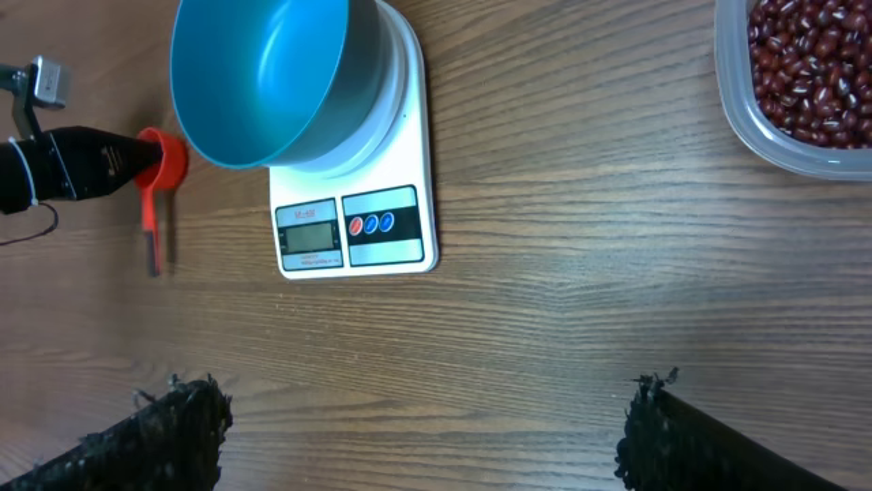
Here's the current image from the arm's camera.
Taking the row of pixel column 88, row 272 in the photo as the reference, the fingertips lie below it.
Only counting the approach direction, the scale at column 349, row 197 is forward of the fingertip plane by 9.9 inches.
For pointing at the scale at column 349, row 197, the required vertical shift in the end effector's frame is down.
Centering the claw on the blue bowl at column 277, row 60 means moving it 4.9 inches left and 2.3 inches up.
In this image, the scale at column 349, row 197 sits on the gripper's left.
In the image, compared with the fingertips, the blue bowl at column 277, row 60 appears higher.
